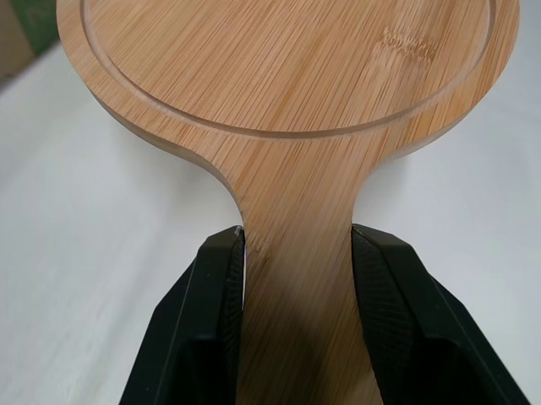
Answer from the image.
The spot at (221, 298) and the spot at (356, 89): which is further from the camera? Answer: the spot at (356, 89)
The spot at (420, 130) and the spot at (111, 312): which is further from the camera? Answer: the spot at (111, 312)
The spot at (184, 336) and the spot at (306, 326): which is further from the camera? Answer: the spot at (306, 326)
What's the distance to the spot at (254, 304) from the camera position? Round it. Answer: 9 centimeters
